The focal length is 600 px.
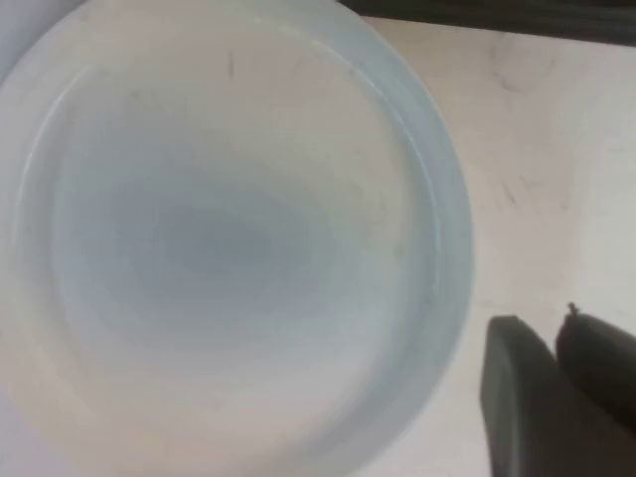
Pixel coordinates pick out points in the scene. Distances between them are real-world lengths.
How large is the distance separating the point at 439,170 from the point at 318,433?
4.08 inches

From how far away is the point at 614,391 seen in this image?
0.095 meters

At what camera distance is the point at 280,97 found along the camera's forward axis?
0.215 meters

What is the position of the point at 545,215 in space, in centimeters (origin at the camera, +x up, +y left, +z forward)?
(1.0, -7.7, 19.7)

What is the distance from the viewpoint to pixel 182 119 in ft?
0.739

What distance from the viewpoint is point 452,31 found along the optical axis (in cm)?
19.9

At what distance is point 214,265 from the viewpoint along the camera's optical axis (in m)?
0.226

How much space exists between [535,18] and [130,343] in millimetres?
184

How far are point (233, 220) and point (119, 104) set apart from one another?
0.063m

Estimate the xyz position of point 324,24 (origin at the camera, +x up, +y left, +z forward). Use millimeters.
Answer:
(77, -5, 209)

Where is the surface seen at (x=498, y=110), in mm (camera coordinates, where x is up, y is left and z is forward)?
(44, -62, 198)

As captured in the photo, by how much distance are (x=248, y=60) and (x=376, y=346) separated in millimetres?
112

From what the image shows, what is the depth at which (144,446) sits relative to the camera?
0.237 metres

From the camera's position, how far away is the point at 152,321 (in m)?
0.235

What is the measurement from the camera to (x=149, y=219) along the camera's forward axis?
0.232 meters

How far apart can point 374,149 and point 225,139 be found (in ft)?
0.181

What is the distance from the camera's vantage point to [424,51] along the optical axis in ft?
0.665

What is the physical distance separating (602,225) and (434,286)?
0.056 m
